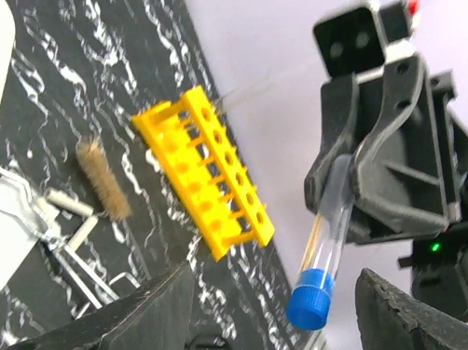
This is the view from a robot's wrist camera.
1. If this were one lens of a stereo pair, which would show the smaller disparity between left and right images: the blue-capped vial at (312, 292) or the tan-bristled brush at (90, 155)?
The tan-bristled brush.
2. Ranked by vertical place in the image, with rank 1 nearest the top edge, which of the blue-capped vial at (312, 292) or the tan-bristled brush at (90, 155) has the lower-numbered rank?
The tan-bristled brush.
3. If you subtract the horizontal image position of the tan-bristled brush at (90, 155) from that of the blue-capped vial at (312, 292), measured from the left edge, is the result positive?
Yes.
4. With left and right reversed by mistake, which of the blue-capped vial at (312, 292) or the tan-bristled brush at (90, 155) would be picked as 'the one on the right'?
The tan-bristled brush.
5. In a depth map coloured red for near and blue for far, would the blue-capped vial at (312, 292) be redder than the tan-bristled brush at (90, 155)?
Yes.
